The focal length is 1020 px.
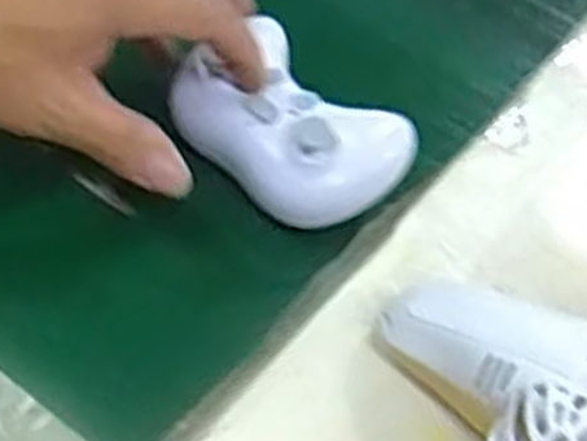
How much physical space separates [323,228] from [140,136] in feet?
0.312

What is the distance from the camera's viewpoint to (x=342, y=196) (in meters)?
0.450

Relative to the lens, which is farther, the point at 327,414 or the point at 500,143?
the point at 500,143

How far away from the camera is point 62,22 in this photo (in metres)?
0.386

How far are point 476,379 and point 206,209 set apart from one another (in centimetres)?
15.1

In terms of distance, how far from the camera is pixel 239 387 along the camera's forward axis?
15.69 inches

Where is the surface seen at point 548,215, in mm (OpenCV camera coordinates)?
(116, -2, 483)

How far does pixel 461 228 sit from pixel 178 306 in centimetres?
13.3

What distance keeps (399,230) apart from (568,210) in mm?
83

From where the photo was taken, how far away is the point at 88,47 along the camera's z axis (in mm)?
395

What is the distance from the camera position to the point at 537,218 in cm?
48.1

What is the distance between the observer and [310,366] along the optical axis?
1.337 feet

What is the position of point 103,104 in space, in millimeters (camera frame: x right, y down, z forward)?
(-76, -46, 402)

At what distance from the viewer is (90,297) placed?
43.4 cm

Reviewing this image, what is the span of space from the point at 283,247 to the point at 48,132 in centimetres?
11.8

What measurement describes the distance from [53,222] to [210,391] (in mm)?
113

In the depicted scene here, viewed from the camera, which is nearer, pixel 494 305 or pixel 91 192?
pixel 494 305

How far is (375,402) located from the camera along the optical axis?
1.326ft

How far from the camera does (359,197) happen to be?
1.494 ft

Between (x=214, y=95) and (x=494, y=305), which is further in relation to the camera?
(x=214, y=95)

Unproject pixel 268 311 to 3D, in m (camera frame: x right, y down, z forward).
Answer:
(-0.011, 0.039, 0.436)
